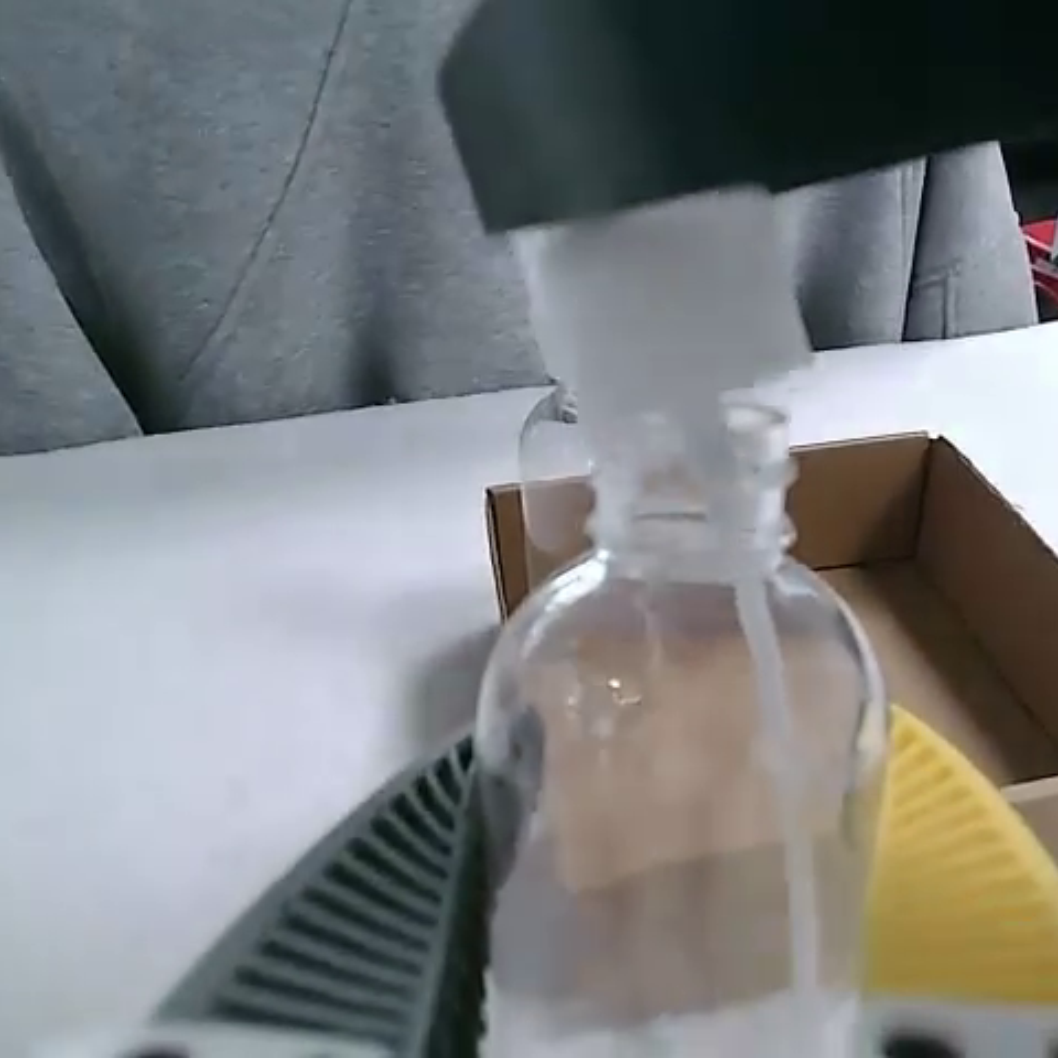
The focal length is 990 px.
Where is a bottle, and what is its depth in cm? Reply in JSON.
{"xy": [679, 860], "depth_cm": 9.3}
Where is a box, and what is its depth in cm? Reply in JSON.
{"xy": [997, 644], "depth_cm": 32.4}
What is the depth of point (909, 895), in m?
0.089
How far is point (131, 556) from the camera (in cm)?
39.3
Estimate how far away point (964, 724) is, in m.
0.306
